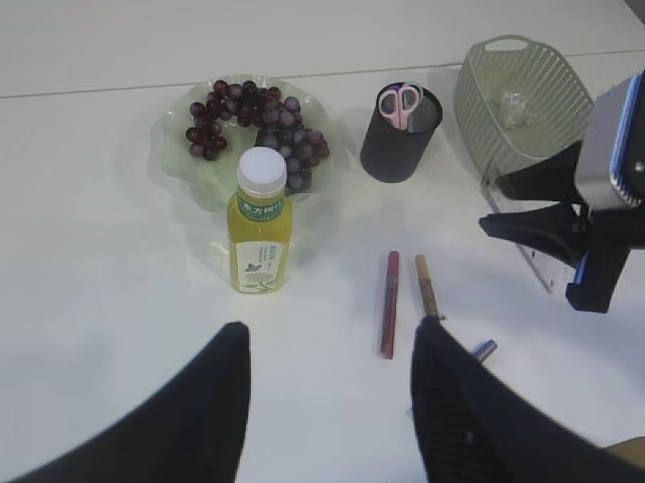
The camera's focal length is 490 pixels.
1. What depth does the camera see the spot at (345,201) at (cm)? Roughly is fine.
Approximately 64 centimetres
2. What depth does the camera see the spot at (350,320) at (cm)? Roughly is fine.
Approximately 56 centimetres
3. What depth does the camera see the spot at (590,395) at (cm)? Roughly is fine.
Approximately 55 centimetres
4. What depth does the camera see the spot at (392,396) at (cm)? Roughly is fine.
Approximately 52 centimetres
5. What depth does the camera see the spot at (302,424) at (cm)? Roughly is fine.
Approximately 50 centimetres
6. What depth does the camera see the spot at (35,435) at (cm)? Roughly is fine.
Approximately 46 centimetres
